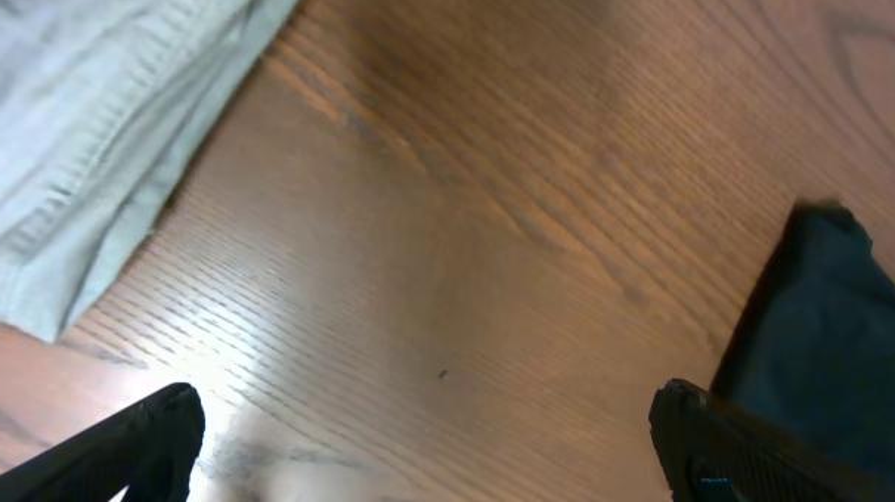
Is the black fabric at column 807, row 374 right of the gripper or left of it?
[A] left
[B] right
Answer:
B
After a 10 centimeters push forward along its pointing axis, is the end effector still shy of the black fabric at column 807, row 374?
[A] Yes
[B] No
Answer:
A
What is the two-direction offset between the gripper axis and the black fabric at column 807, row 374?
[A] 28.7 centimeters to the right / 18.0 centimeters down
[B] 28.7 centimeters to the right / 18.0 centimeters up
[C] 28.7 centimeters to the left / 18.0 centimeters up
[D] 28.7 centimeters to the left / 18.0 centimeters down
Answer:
A
